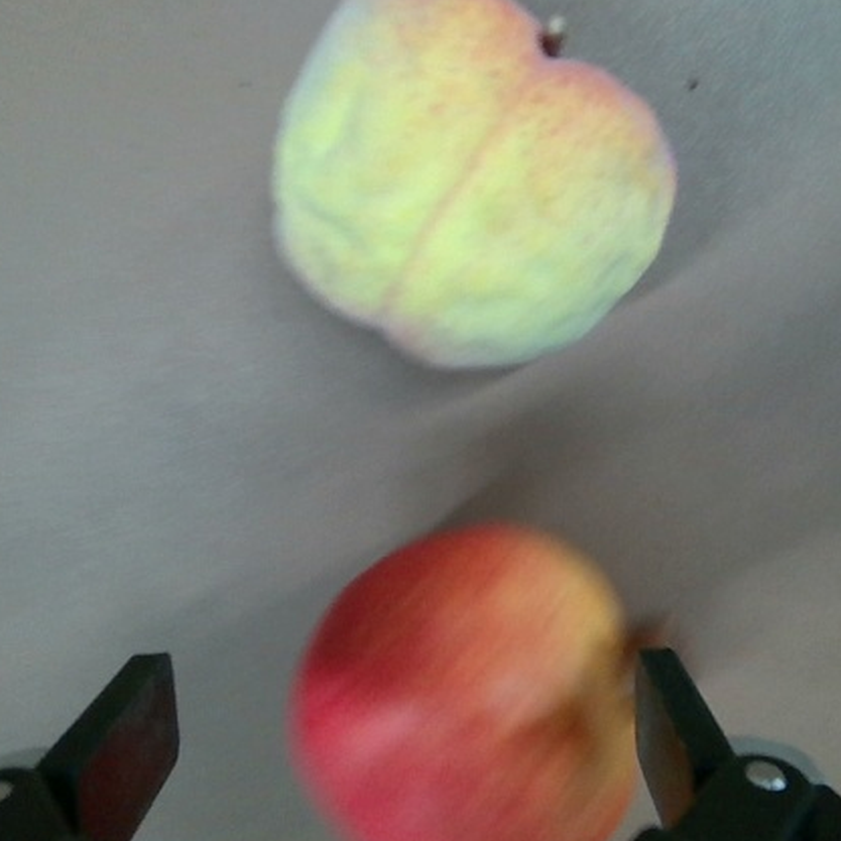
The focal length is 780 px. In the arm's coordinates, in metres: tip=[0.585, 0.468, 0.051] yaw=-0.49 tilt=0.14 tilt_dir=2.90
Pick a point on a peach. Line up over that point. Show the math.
Peach: pixel (474, 182)
Going straight down, the gripper lands at: (407, 666)
Offset right in the picture ≈ 0.018 m
Offset up in the picture ≈ 0.096 m
Picture right, in the arm's axes = (cos(yaw), sin(yaw)) = (cos(-0.49), sin(-0.49)) = (0.882, -0.471)
Picture up, in the arm's axes = (-sin(yaw), cos(yaw)) = (0.471, 0.882)
Move = offset right × picture right + offset up × picture up = 0.018 × (0.882, -0.471) + 0.096 × (0.471, 0.882) = (0.061, 0.076) m
New position = tip + move = (0.585, 0.468) + (0.061, 0.076) = (0.646, 0.544) m
Distance to move = √(0.061² + 0.076²) = 0.097 m
Lined up already (within 0.02 m)? 0.097 ≥ 0.02, so no
